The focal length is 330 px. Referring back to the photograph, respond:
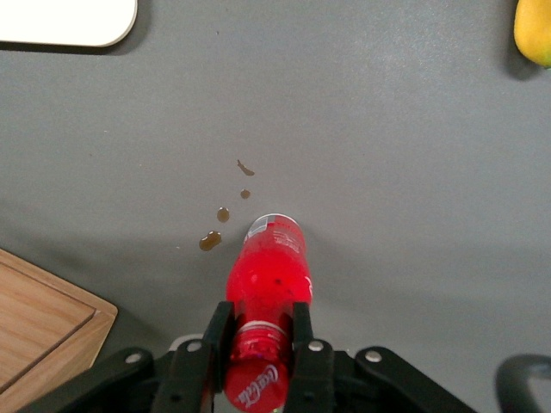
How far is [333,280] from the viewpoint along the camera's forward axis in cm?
31.1

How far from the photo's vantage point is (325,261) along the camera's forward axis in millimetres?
307

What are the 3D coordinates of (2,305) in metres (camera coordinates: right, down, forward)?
(-0.208, 0.074, 0.247)

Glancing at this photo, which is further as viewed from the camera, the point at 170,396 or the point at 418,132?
the point at 418,132

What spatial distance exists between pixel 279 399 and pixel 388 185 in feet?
0.717

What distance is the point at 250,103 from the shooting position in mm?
282

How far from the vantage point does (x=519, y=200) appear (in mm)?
296

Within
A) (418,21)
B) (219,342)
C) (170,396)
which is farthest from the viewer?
(418,21)

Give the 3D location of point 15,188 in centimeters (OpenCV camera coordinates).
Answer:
(-23.8, -1.6, 29.5)

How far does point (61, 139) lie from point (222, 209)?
153 mm

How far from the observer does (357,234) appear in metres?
0.302

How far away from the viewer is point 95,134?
0.287 m

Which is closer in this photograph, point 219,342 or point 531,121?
point 219,342

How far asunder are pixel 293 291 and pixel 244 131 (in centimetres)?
16.2

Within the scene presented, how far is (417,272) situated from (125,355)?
0.893 ft

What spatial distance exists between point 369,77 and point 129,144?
0.702ft

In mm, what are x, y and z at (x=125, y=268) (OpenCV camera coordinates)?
(-145, 58, 309)

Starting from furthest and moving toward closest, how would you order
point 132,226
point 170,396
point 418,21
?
point 132,226
point 418,21
point 170,396

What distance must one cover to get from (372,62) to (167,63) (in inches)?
6.74

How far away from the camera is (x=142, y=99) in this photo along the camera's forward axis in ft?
0.923

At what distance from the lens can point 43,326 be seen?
249 mm

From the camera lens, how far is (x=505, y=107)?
0.281 m
